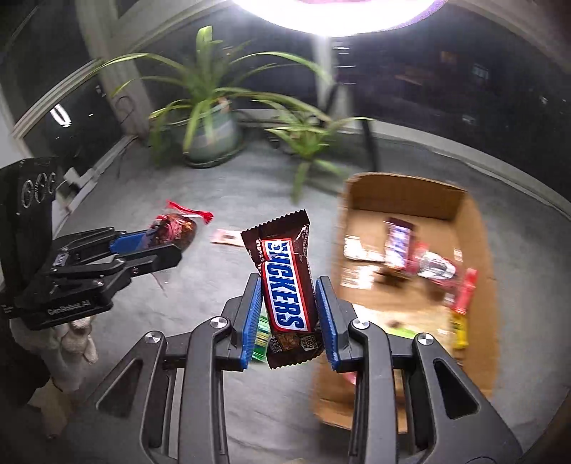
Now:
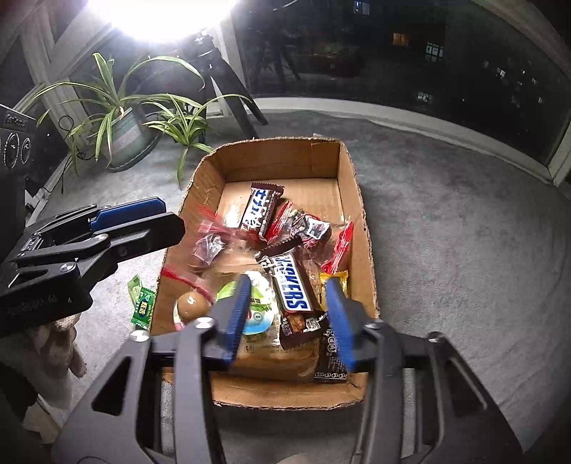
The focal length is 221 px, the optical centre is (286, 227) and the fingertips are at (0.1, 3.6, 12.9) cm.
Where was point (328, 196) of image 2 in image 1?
[448, 237]
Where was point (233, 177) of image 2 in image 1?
[362, 205]
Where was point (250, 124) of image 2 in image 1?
[376, 150]
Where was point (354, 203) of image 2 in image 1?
[481, 253]
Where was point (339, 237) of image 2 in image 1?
[463, 280]
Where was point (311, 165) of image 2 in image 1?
[437, 206]
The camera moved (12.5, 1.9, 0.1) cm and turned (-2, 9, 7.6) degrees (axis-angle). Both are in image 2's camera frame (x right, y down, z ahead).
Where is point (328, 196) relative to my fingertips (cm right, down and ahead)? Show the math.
Match in image 1: (448, 237)
Lens distortion: too large to triangulate
Depth ≈ 26.8 cm
Right of the camera = (x - centre x) · depth / focal length = (328 - 286) · 26.8 / 221 = 5.1 cm
Down from the camera = (y - centre y) · depth / focal length = (196 - 227) · 26.8 / 221 = -3.8 cm
Offset = (right, down, depth) - fingertips = (5.1, -3.8, 26.8) - (0.1, 3.6, 12.9) = (5.0, -7.4, 13.9) cm
Between the fingers? no
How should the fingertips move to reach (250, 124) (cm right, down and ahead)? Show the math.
Match in image 1: (376, 150)
Lens distortion: too large to triangulate
Depth ≈ 30.5 cm
Right of the camera ≈ -5.5 cm
Down from the camera ≈ -15.5 cm
Offset = (right, down, depth) - fingertips = (-5.5, -15.5, 30.5) - (0.1, 3.6, 12.9) = (-5.6, -19.1, 17.6) cm
Between the fingers? no
